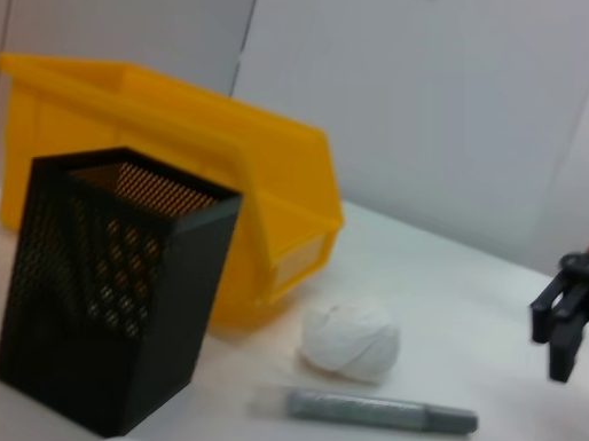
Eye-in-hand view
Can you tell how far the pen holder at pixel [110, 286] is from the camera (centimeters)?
The pen holder at pixel [110, 286] sits about 29.0 centimeters away.
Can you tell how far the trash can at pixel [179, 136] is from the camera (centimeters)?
The trash can at pixel [179, 136] sits about 41.0 centimeters away.
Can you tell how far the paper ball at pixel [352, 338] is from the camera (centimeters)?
The paper ball at pixel [352, 338] sits about 40.2 centimeters away.
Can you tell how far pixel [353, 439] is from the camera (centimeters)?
Pixel [353, 439] sits about 36.1 centimeters away.
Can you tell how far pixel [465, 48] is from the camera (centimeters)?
Pixel [465, 48] sits about 80.5 centimeters away.
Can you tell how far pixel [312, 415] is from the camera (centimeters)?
Pixel [312, 415] sits about 36.3 centimeters away.
